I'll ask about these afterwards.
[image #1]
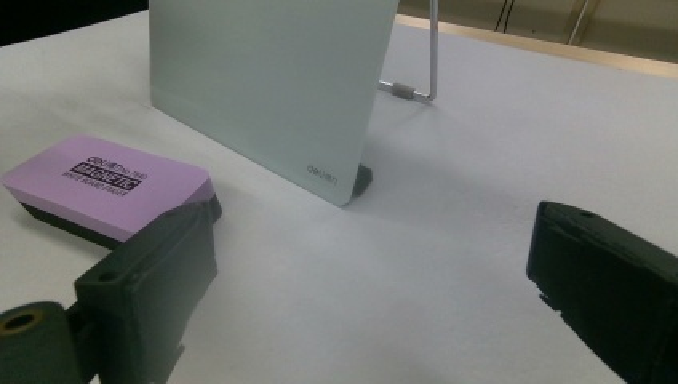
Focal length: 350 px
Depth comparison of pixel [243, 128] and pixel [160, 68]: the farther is pixel [160, 68].
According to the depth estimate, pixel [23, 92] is 32.0 cm from the camera.
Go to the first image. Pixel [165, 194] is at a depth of 17.1 cm.
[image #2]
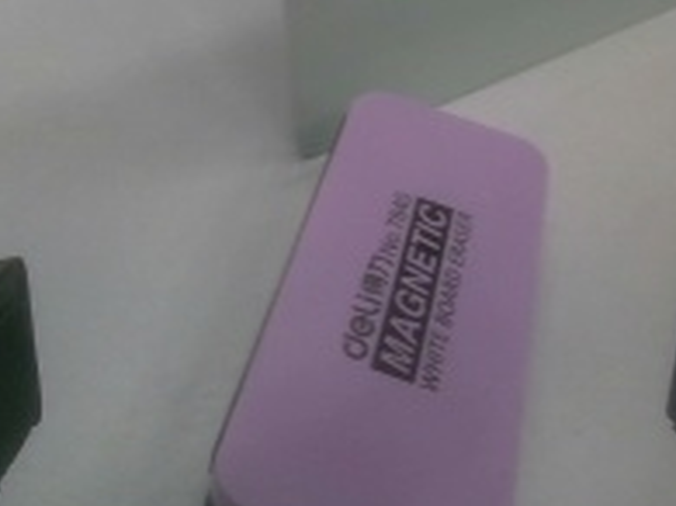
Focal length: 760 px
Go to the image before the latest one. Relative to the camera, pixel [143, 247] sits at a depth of 6.4 cm.
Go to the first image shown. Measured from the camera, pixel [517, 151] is 24.2 cm away.
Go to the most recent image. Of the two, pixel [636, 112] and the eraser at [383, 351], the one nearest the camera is the eraser at [383, 351].
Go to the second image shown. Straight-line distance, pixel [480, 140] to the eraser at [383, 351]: 6.9 cm.
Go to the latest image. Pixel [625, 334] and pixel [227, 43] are 14.2 cm apart.
